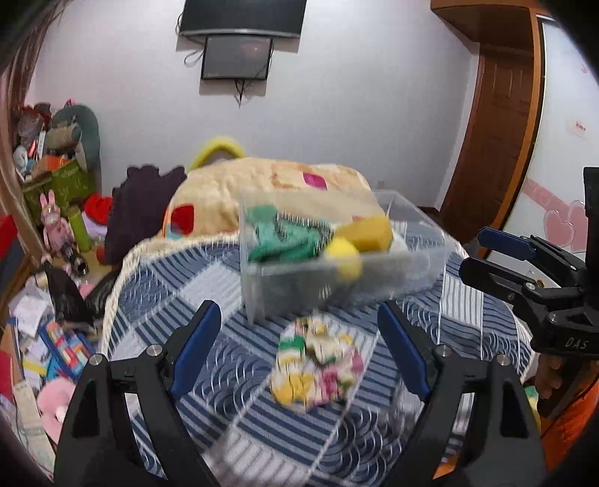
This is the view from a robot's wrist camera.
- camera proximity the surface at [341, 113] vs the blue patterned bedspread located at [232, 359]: the blue patterned bedspread located at [232, 359]
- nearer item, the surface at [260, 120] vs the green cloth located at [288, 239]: the green cloth located at [288, 239]
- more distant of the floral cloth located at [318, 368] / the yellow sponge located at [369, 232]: the yellow sponge
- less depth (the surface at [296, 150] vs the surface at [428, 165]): the surface at [296, 150]
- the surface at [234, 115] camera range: 1.26 meters
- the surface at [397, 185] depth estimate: 1.96 meters
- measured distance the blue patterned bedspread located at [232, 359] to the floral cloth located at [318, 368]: 0.08 meters
